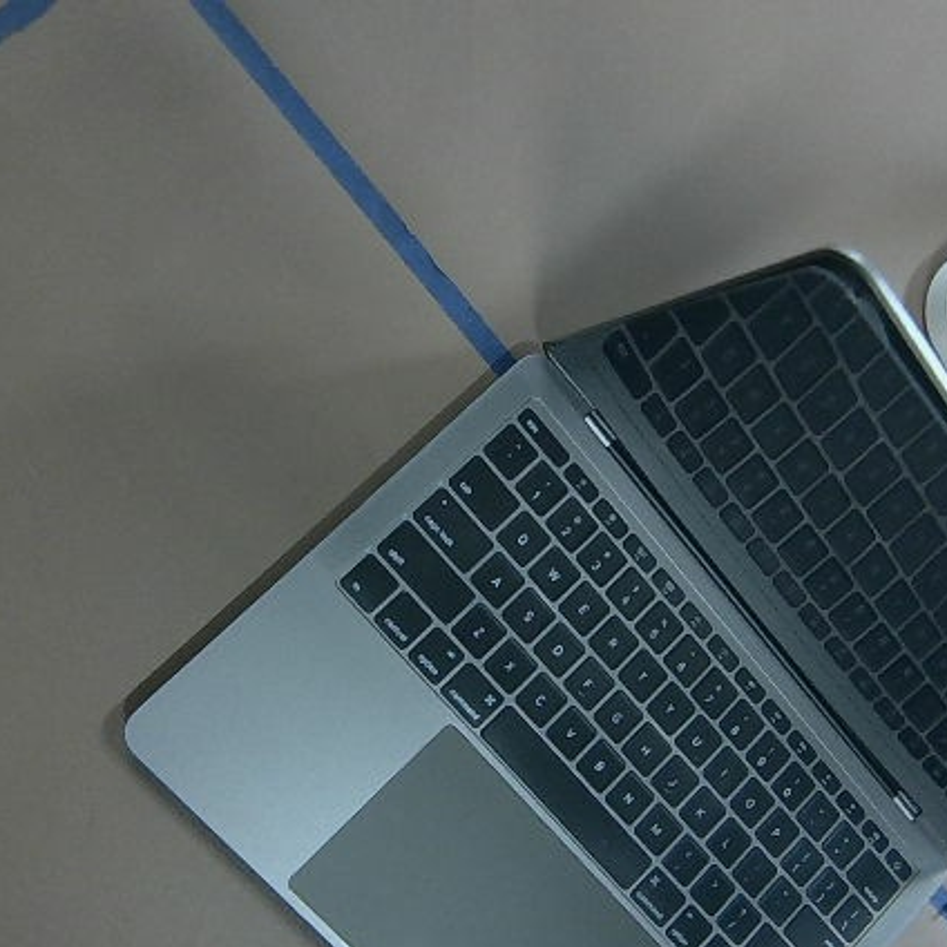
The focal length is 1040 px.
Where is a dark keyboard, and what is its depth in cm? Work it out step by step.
Pixel: (517, 590)
Edge pixels: (550, 811), (728, 648)
Apparent size = sqrt((728 - 550)^2 + (811 - 648)^2) = 241 px
True size ≈ 10.1 cm
Depth = focal length * true size / apparent size = 1040 * 10.1 / 241 = 43.6 cm
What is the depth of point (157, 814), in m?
0.379
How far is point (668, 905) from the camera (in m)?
0.437
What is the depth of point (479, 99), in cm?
40.3
